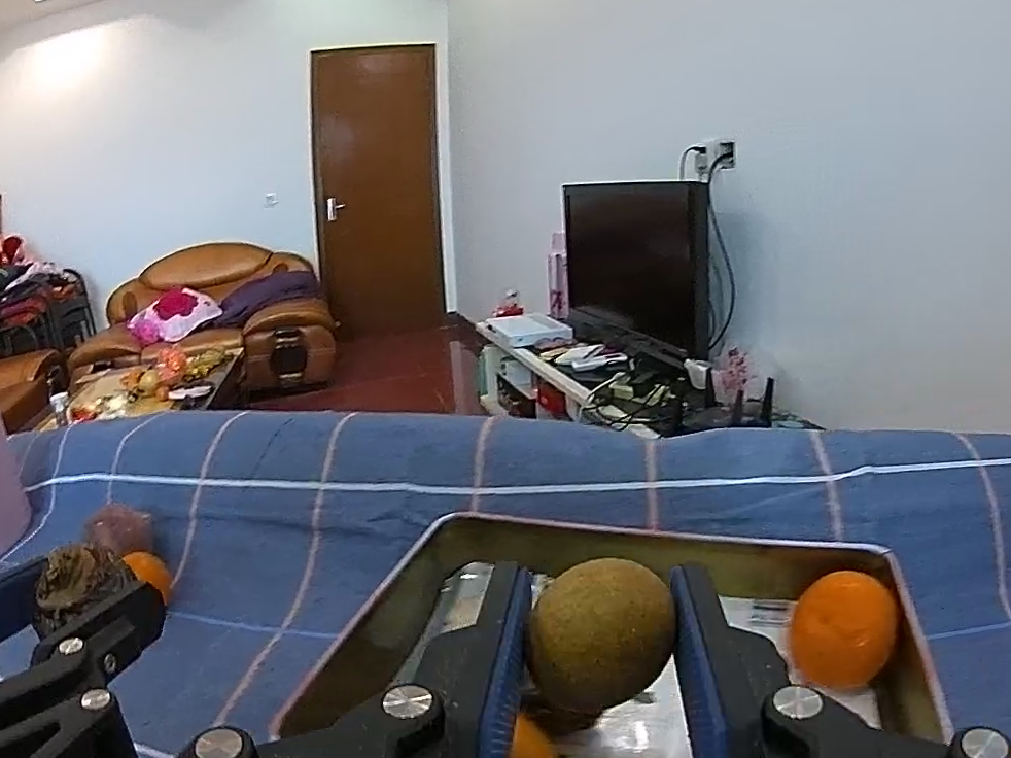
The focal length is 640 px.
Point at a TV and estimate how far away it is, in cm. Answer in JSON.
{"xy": [635, 239], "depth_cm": 174.7}
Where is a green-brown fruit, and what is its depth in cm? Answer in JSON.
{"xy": [600, 625], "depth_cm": 10.3}
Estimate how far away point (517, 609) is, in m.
0.104
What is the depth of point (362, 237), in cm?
407.4
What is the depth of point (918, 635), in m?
0.192
